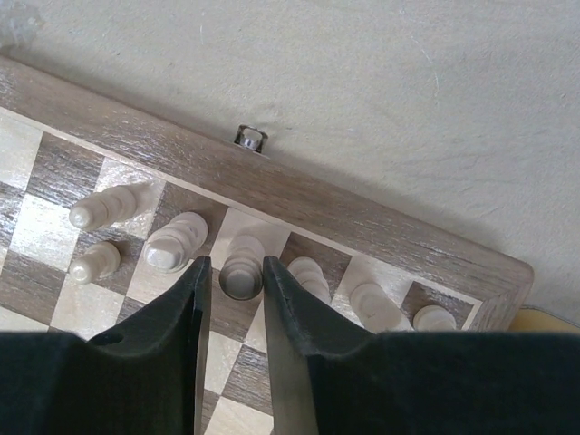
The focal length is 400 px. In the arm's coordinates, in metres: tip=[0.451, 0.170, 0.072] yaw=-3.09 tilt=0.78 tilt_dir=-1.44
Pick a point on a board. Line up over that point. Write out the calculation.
Board: pixel (34, 142)
Spot straight below the gripper: (236, 263)
Gap right in the picture ≈ -0.097 m
Gap up in the picture ≈ 0.049 m
Picture right, in the arm's axes = (cos(yaw), sin(yaw)) = (cos(-3.09), sin(-3.09)) = (-0.999, -0.052)
Picture up, in the arm's axes = (-sin(yaw), cos(yaw)) = (0.052, -0.999)
Move = gap right · picture right + gap up · picture up = -0.097 · (-0.999, -0.052) + 0.049 · (0.052, -0.999) = (0.099, -0.044) m
Target = tip + move = (0.451, 0.170) + (0.099, -0.044) = (0.550, 0.126) m
Length of the move = √(0.099² + (-0.044)²) = 0.108 m
Lined up to begin with (within 0.02 m)? 0.108 ≥ 0.02, so no
